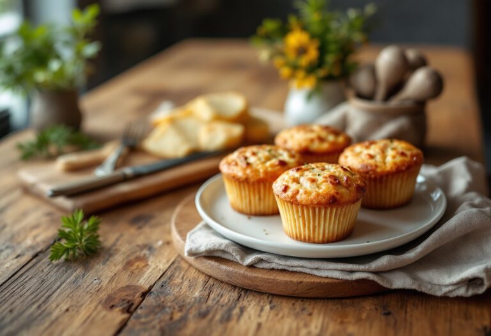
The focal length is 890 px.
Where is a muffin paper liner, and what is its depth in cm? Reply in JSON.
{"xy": [318, 221], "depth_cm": 70.8}
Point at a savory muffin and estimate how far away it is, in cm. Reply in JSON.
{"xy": [319, 201], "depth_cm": 70.4}
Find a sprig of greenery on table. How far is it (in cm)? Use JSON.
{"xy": [55, 143], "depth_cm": 96.7}
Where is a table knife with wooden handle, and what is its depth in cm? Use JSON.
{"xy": [121, 175], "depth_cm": 86.7}
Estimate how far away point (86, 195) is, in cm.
84.0
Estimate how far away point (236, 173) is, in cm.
77.4
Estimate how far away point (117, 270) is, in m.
0.723
